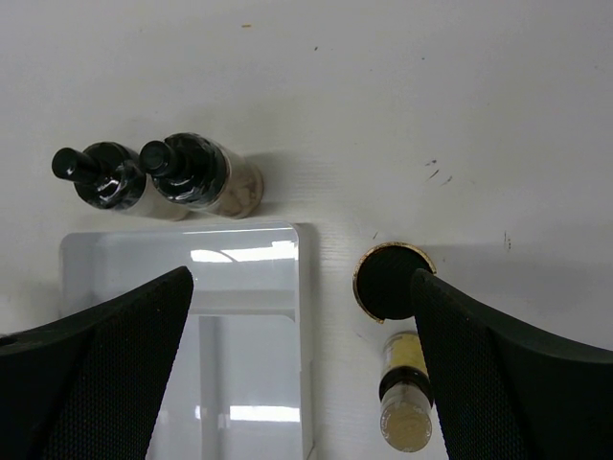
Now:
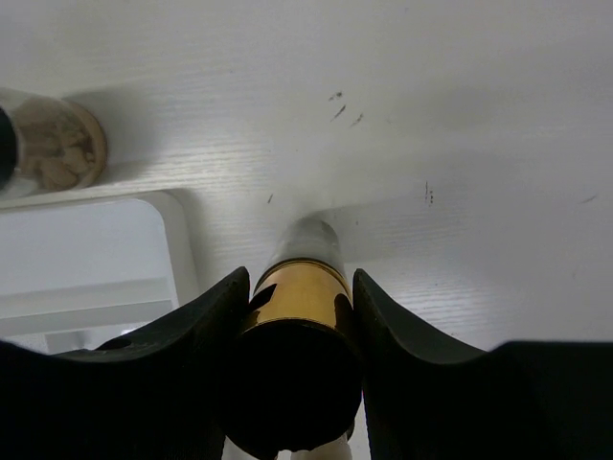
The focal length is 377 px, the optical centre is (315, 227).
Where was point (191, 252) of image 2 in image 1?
[309, 272]
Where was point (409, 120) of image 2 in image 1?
[489, 181]
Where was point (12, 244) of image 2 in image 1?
[188, 254]
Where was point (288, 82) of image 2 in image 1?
[396, 152]
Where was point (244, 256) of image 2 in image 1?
[350, 279]
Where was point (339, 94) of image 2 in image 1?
[434, 161]
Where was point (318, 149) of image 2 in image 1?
[415, 201]
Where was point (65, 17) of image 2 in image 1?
[253, 110]
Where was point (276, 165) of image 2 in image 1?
[382, 210]
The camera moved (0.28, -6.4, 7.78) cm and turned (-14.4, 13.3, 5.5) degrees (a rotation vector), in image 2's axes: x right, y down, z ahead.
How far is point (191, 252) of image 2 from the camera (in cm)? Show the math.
Same point in image 1: (309, 272)
Lens distortion: small
With the camera's turn undone = (309, 272) rotated by (14.4, -13.3, -5.5) degrees = (219, 181)
Disparity in y = 181 - 252 = -71 px
Pixels from centre = 181 - 227 = -46 px
Depth = (focal length * move down - pixels from centre * move ahead) / disparity = (377 * (-6.4) - (-46) * 7.78) / (-71) = (-2412.8 - (-357.88)) / (-71) = -2054.92 / (-71) = 28.9 cm
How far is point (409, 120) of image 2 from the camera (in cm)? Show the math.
Same point in image 1: (489, 181)
Lens distortion: small
With the camera's turn undone = (489, 181) rotated by (14.4, -13.3, -5.5) degrees = (390, 74)
Disparity in y = 74 - 120 = -46 px
Pixels from centre = 74 - 227 = -153 px
Depth = (focal length * move down - pixels from centre * move ahead) / disparity = (377 * (-6.4) - (-153) * 7.78) / (-46) = (-2412.8 - (-1190.34)) / (-46) = -1222.46 / (-46) = 26.6 cm
